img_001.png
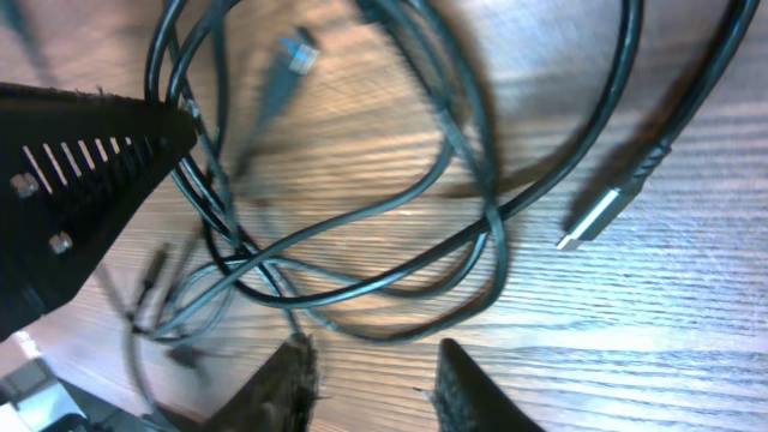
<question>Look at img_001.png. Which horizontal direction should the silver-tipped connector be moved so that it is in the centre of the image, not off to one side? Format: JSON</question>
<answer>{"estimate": "left"}</answer>
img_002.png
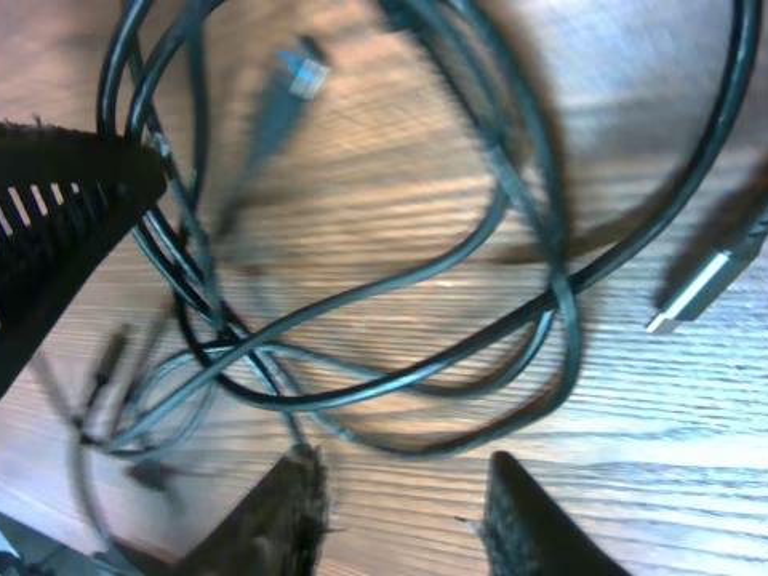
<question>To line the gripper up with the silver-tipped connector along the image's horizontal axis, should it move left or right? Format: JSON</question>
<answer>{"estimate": "right"}</answer>
